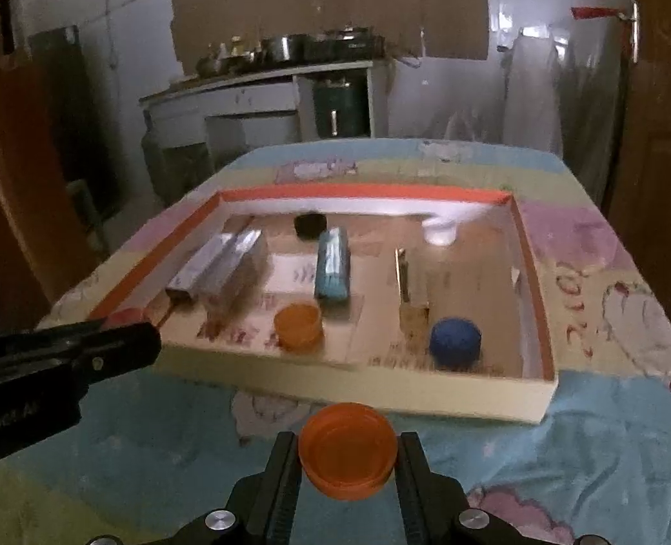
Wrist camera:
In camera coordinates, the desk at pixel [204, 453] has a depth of 0.183 meters.
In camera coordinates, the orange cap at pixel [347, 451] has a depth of 0.109 meters.
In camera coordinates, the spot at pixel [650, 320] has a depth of 0.226 meters.
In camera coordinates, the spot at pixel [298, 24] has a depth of 1.898 meters.
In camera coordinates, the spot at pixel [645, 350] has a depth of 0.202 meters.
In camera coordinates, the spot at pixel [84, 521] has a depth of 0.148 meters.
